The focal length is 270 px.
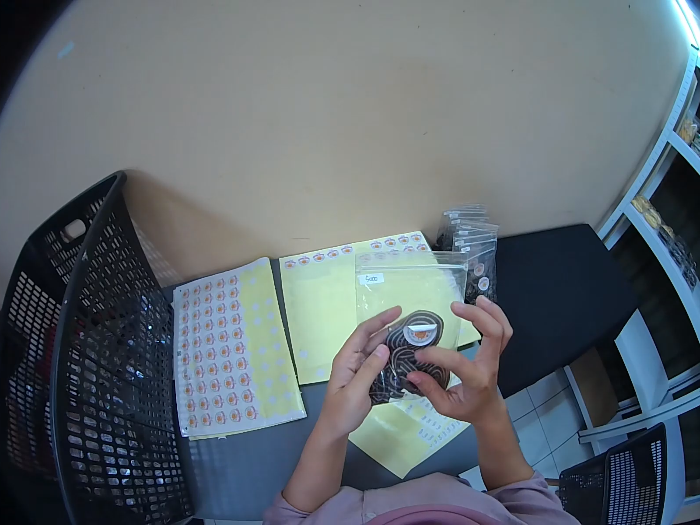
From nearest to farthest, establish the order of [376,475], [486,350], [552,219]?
[486,350]
[376,475]
[552,219]

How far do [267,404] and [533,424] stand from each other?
143.1cm

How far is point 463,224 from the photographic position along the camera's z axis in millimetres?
549

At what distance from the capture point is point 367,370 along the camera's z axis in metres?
0.21

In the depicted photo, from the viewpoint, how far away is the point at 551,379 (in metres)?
1.10

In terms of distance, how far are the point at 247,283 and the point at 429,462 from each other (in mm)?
473

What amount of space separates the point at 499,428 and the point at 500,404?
32 mm

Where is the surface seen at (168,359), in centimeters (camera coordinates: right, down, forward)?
(-36.8, 18.3, 42.0)

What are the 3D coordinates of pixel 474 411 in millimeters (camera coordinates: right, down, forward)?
(113, 139, 203)

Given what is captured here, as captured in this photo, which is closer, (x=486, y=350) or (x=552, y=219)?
(x=486, y=350)

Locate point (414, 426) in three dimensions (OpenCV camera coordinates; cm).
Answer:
(9.7, 26.0, 36.2)

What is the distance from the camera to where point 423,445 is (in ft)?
1.12

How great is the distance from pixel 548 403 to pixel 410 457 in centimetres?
133.9

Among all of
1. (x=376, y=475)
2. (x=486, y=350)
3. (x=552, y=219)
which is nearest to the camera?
(x=486, y=350)

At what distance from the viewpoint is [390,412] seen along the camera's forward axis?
37.5cm

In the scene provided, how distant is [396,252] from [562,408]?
4.788 ft

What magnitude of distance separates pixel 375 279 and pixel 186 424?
0.43m

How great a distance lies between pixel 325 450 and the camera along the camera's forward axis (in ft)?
0.70

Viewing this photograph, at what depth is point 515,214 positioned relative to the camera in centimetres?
64.7

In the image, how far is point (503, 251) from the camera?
2.349 ft

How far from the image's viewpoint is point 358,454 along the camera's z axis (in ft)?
1.10
